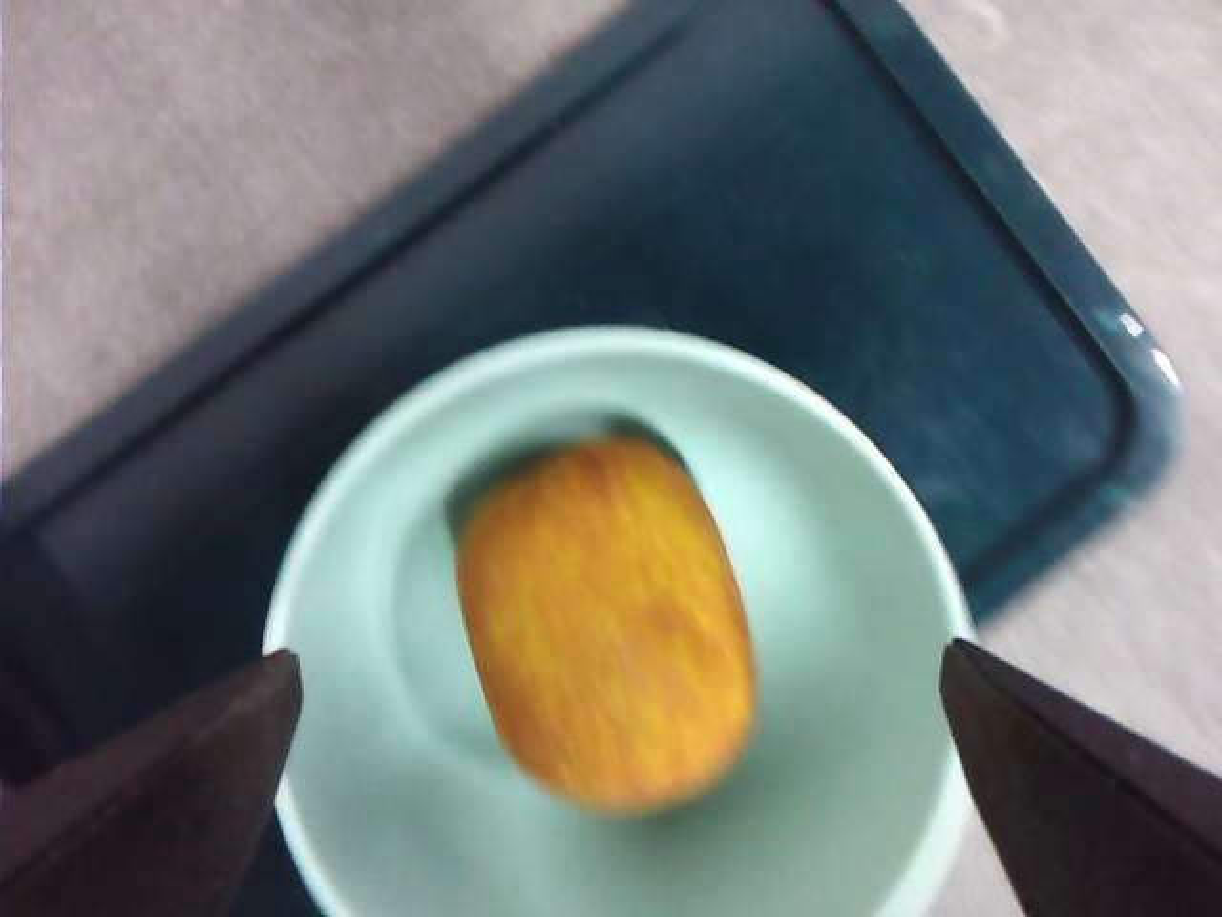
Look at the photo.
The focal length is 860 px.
The horizontal direction the orange-brown fruit must move in the image to reach the bowl at <409, 812> is left.
Sliding the bowl at <409, 812> over to the orange-brown fruit would move it in the image in this vertical direction: up.
